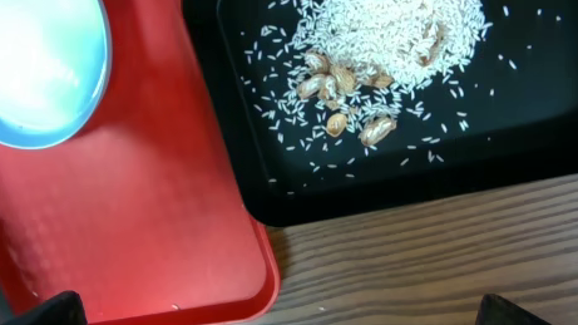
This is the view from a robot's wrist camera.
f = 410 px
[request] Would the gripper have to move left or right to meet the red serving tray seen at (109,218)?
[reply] From what I can see, left.
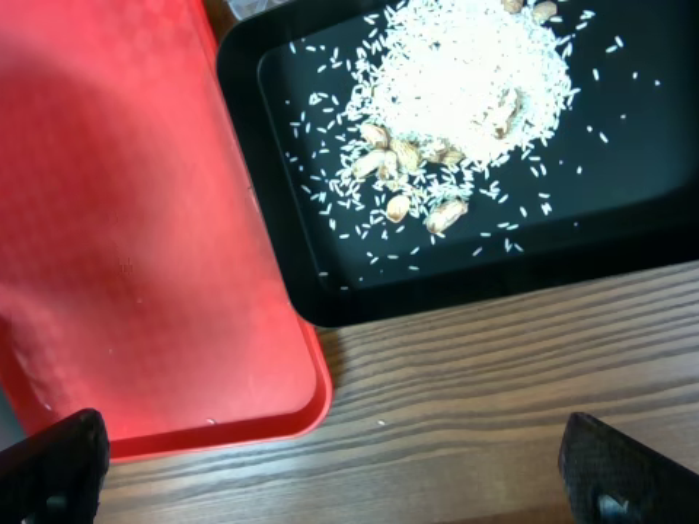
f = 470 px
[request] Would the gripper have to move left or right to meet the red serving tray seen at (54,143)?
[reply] From what I can see, left.
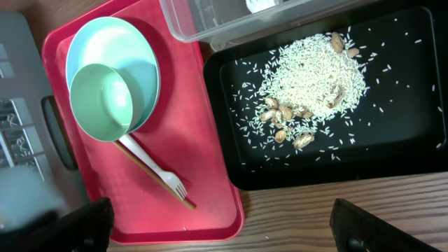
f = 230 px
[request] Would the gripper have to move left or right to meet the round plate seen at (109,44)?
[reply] From what I can see, left.
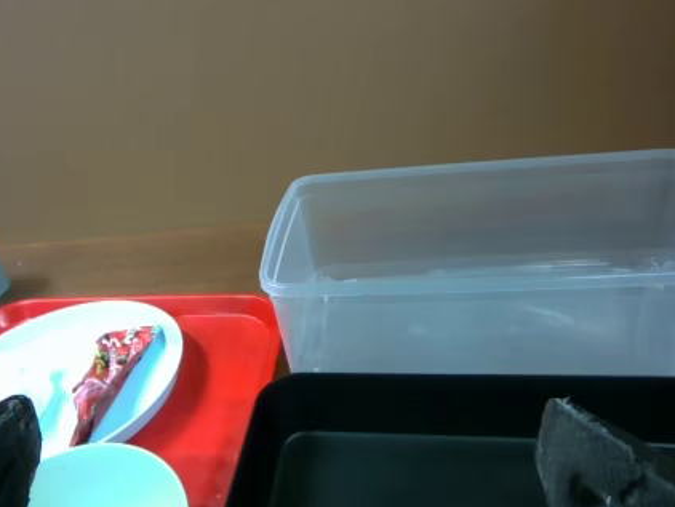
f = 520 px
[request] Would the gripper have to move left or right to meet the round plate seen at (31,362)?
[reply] From what I can see, left.
